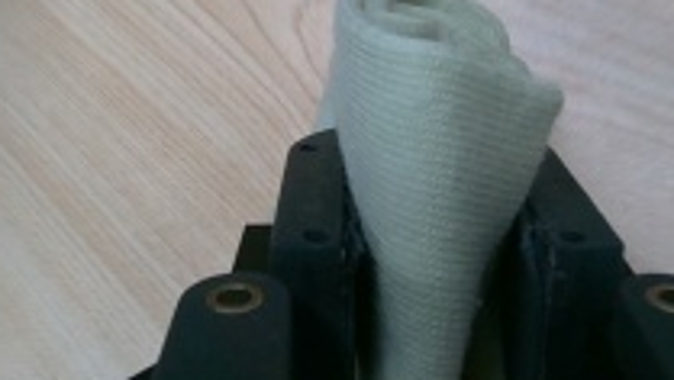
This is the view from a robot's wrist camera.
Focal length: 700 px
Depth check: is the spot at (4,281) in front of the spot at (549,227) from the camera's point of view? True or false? false
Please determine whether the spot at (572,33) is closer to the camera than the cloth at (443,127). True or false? false
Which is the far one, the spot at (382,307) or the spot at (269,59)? the spot at (269,59)
